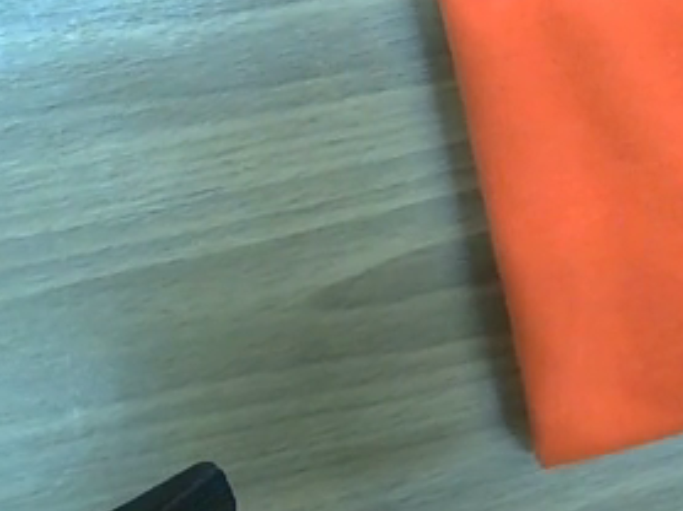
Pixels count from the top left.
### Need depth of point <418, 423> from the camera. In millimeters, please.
About 198 millimeters from the camera.

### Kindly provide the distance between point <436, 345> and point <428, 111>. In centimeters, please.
About 4.6 centimeters.

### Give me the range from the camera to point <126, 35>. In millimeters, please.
Looks like 182 millimeters.

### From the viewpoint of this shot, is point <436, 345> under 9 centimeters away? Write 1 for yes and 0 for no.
0

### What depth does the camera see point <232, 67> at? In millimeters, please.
Looks like 184 millimeters.

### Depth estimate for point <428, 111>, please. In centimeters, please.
Roughly 18.8 centimeters from the viewpoint.

